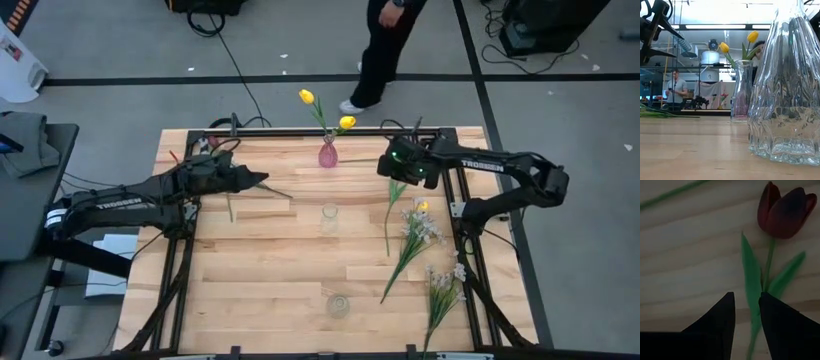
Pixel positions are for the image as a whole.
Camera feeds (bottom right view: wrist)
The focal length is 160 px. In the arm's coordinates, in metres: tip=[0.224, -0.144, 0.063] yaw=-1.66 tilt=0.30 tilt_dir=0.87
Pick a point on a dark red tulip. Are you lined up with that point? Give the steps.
Dark red tulip: pixel (784, 210)
Spot straight below the gripper: (758, 276)
Error right in the picture ~ 0.021 m
Error up in the picture ~ 0.063 m
Picture right, in the arm's axes = (cos(yaw), sin(yaw)) = (cos(-1.66), sin(-1.66)) = (-0.089, -0.996)
Picture up, in the arm's axes = (-sin(yaw), cos(yaw)) = (0.996, -0.089)
Move = error right * picture right + error up * picture up = 0.021 * (-0.089, -0.996) + 0.063 * (0.996, -0.089) = (0.061, -0.027) m
Goal = tip + move = (0.224, -0.144) + (0.061, -0.027) = (0.285, -0.171) m
Length of the move = sqrt(0.061**2 + (-0.027)**2) = 0.067 m
Lined up (within 0.02 m)? 0.067 >= 0.02, so no
